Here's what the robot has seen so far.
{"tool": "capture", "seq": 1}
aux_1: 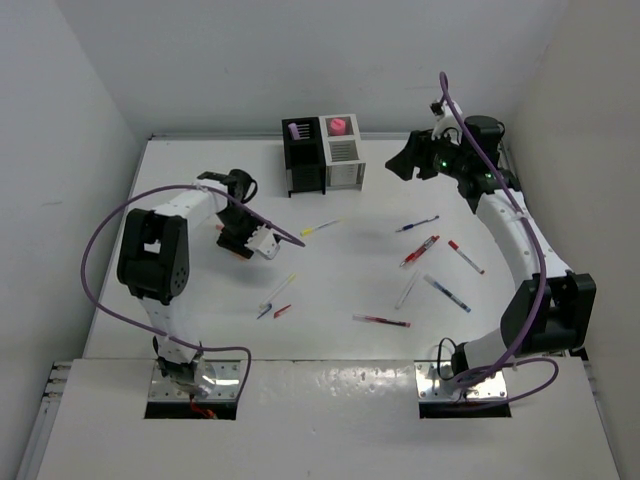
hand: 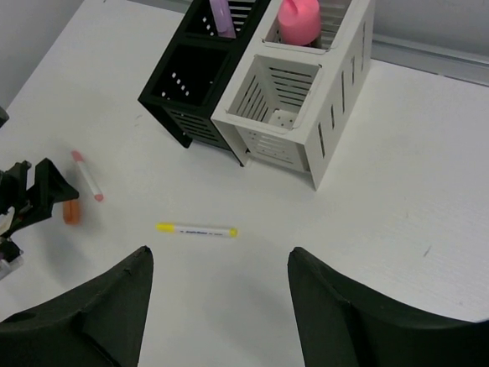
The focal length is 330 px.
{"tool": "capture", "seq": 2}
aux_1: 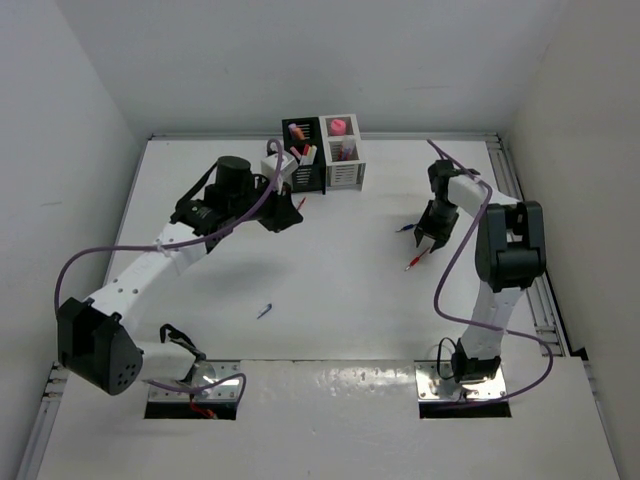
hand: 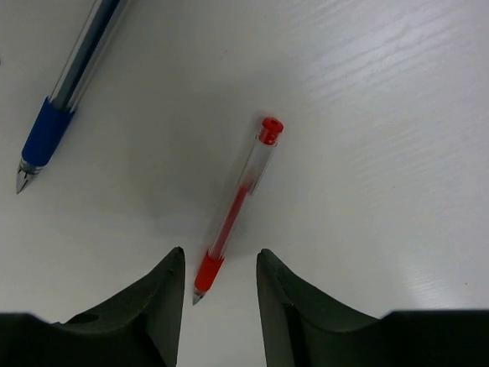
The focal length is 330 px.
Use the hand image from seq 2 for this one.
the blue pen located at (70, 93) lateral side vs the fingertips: Left.
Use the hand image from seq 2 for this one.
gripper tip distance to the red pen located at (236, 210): 23 millimeters.
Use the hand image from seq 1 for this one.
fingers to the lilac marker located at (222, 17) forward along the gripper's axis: 378 millimeters.
